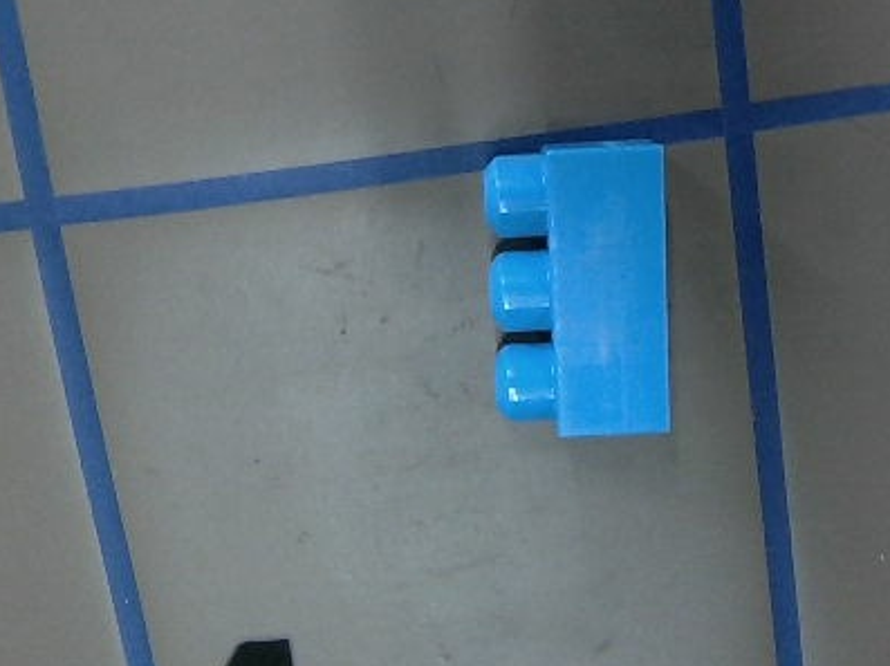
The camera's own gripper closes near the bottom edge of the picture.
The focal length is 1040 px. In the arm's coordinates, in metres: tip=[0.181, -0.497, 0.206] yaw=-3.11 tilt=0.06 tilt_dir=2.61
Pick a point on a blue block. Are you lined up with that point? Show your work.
Blue block: pixel (592, 200)
Where the gripper would land: (550, 380)
Error right in the picture ≈ 0.015 m
Error up in the picture ≈ 0.059 m
Picture right, in the arm's axes = (cos(yaw), sin(yaw)) = (cos(-3.11), sin(-3.11)) = (-1.000, -0.032)
Picture up, in the arm's axes = (-sin(yaw), cos(yaw)) = (0.032, -1.000)
Move = error right × picture right + error up × picture up = 0.015 × (-1.000, -0.032) + 0.059 × (0.032, -1.000) = (-0.013, -0.059) m
New position = tip + move = (0.181, -0.497) + (-0.013, -0.059) = (0.168, -0.556) m
Distance to move = √((-0.013)² + (-0.059)²) = 0.060 m
Lined up (within 0.02 m)? 0.060 ≥ 0.02, so no
